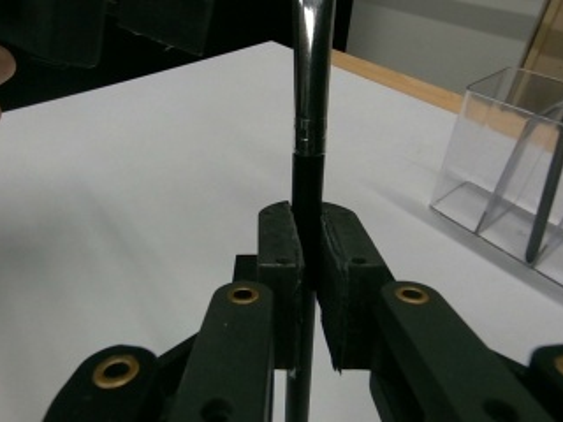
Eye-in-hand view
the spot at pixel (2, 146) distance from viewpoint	0.382 metres
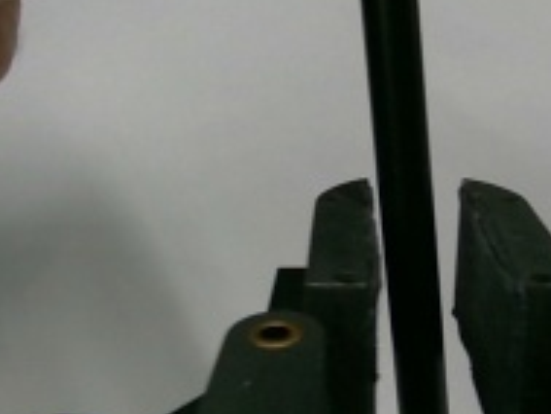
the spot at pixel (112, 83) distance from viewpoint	0.365 metres
